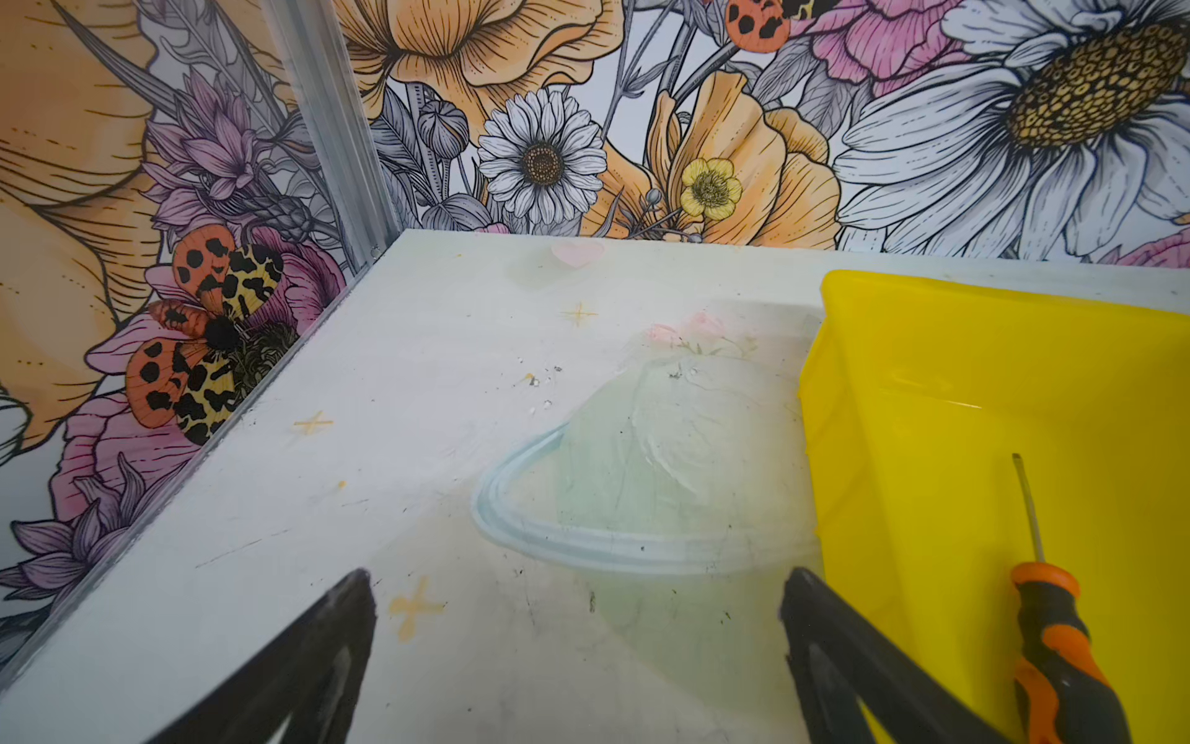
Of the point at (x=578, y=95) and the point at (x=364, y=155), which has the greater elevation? The point at (x=578, y=95)
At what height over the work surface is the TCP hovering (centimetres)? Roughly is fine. Around 10 cm
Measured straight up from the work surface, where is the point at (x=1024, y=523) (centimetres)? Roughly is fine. Around 0 cm
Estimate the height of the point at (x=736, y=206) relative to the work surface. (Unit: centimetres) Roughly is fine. Around 3 cm
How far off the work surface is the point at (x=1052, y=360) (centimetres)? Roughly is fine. Around 5 cm
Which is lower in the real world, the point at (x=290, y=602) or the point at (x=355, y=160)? The point at (x=290, y=602)
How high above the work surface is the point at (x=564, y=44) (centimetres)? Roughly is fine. Around 15 cm
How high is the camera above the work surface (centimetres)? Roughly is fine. Around 21 cm
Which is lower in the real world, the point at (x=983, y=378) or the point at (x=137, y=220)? The point at (x=983, y=378)
